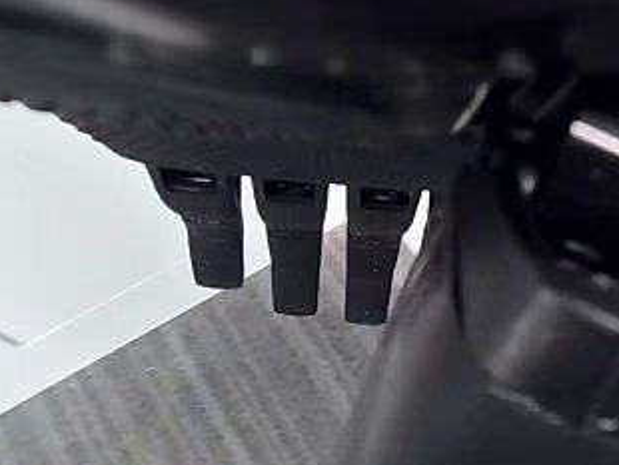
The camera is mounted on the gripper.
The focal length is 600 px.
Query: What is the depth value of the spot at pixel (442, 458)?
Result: 2.4 inches.
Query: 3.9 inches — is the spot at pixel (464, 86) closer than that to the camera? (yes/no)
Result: Yes.
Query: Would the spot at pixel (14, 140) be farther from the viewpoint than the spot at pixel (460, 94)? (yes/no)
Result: Yes.
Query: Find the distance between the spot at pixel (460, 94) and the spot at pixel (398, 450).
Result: 1.5 inches.
